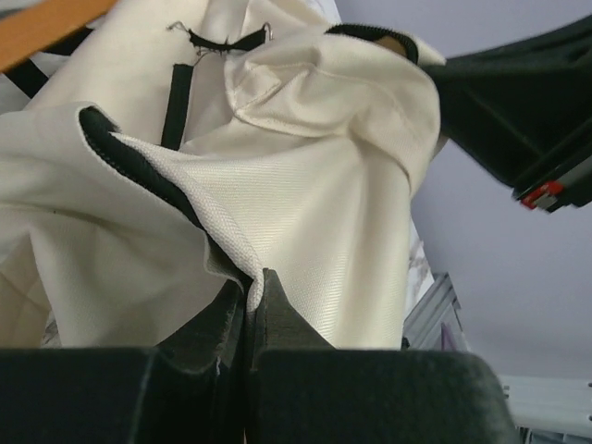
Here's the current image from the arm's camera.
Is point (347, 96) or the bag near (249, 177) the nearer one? bag near (249, 177)
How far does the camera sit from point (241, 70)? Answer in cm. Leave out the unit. 19.0
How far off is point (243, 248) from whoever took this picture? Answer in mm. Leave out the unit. 124
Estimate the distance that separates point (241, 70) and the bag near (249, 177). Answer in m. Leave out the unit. 0.061
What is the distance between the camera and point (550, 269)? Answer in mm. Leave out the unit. 741
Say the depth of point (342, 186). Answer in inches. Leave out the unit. 7.8
